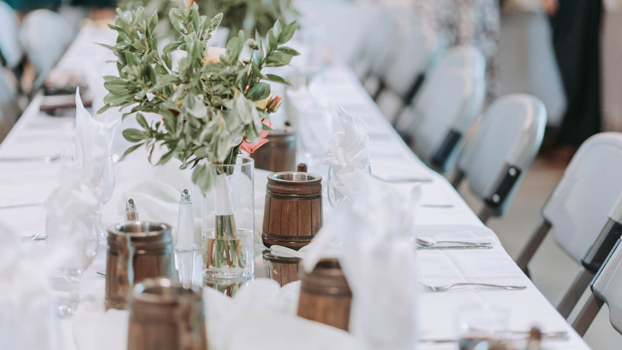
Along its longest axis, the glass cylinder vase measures 0.7 feet.
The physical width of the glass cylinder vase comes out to 0.3 feet.
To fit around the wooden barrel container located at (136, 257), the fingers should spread 0.4 feet.
